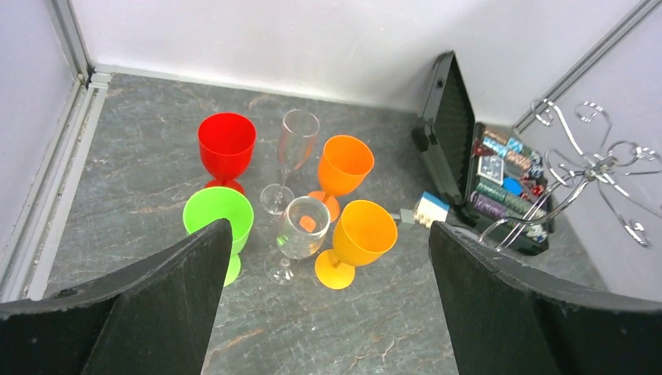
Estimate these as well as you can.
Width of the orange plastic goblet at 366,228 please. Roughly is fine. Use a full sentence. The breadth of the orange plastic goblet at 366,228 is about 7 cm.
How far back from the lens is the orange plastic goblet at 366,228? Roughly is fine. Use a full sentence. The range from the camera to the orange plastic goblet at 366,228 is 52 cm.
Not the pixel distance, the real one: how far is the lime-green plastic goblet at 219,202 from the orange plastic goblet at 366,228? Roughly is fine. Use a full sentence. The actual distance between the lime-green plastic goblet at 219,202 and the orange plastic goblet at 366,228 is close to 22 cm.
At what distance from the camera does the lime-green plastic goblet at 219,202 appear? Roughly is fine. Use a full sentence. From the look of it, the lime-green plastic goblet at 219,202 is 45 cm from the camera.
